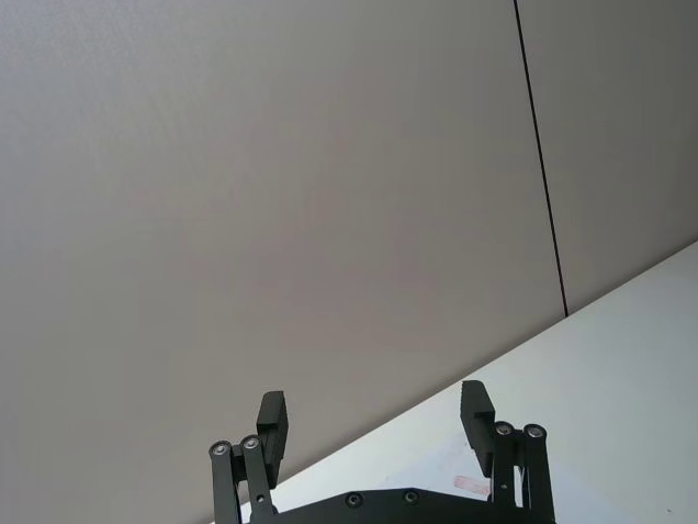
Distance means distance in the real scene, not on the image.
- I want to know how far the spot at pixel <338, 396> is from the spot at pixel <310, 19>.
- roughly 35.3 cm
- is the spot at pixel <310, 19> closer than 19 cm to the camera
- no
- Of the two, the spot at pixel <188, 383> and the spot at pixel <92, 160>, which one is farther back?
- the spot at pixel <188, 383>
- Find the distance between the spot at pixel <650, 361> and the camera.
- roughly 39.4 cm
